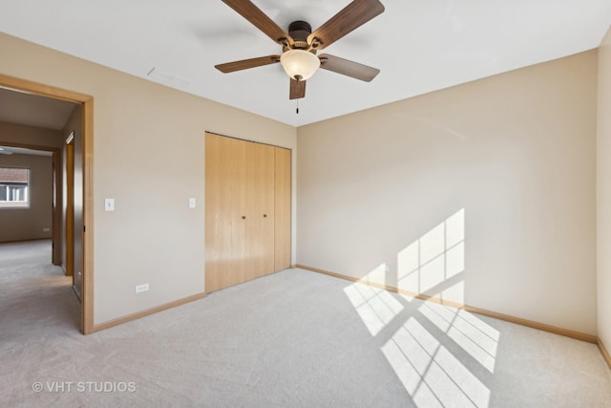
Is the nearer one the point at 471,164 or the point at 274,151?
the point at 471,164

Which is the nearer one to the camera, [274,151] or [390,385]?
[390,385]

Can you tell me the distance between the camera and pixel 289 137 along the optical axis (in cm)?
448

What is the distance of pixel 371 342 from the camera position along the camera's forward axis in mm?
2221

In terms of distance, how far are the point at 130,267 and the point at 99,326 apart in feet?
1.84

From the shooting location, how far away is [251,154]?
3.89 metres

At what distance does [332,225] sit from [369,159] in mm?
1180

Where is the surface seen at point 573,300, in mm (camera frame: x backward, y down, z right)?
(-2309, 860, 2389)

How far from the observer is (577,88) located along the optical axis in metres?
2.28

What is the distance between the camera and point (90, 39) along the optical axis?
2.08m

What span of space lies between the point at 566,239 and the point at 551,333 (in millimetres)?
872

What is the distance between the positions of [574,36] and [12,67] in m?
4.41

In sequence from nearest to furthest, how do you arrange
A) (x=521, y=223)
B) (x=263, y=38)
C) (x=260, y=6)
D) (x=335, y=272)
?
(x=260, y=6) → (x=263, y=38) → (x=521, y=223) → (x=335, y=272)

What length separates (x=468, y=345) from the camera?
217 cm

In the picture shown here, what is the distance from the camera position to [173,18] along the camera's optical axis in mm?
1842

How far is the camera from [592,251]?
2229 mm

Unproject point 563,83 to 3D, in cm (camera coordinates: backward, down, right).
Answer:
(-234, -109, 233)

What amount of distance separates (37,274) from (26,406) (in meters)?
3.68

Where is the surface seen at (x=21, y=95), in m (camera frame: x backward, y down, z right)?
(-3.09, -1.30, -3.39)

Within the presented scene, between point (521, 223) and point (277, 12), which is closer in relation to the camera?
point (277, 12)

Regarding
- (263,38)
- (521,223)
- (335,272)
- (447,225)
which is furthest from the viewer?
(335,272)

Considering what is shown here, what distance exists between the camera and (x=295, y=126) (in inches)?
179

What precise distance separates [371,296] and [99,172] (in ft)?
10.6
